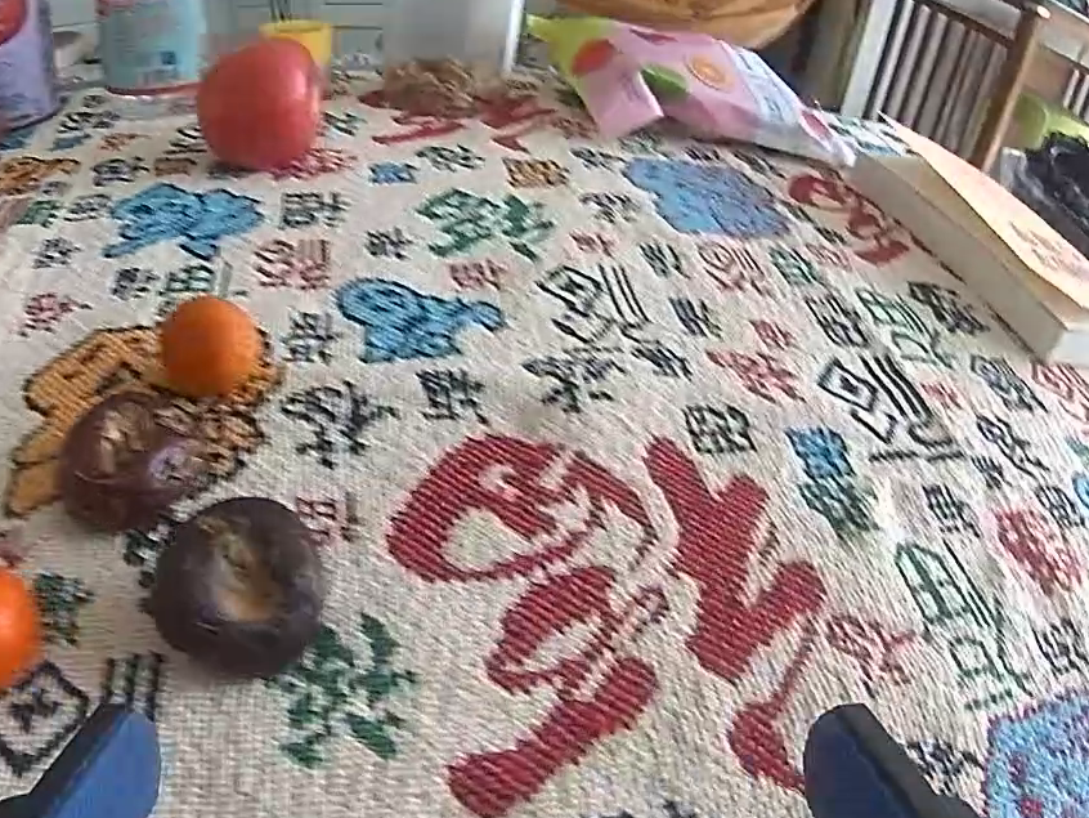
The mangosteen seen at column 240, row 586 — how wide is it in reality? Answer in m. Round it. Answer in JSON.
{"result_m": 0.04}

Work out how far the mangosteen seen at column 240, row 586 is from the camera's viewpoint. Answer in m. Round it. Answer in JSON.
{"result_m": 0.17}

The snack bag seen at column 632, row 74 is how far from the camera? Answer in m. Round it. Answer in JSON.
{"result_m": 0.41}

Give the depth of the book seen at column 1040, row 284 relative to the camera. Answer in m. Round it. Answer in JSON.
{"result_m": 0.33}

